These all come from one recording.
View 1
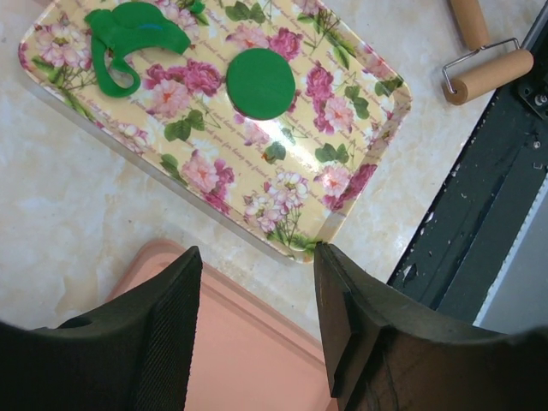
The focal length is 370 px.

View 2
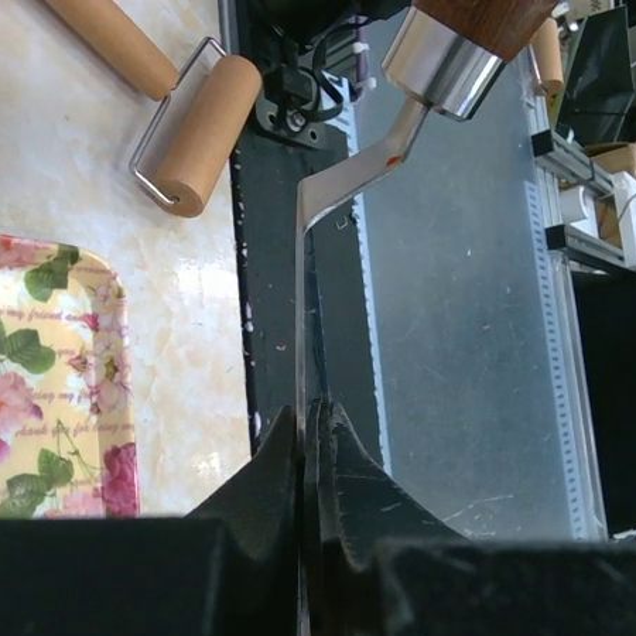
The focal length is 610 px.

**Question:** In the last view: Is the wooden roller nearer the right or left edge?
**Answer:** Left

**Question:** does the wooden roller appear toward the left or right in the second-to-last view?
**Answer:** Right

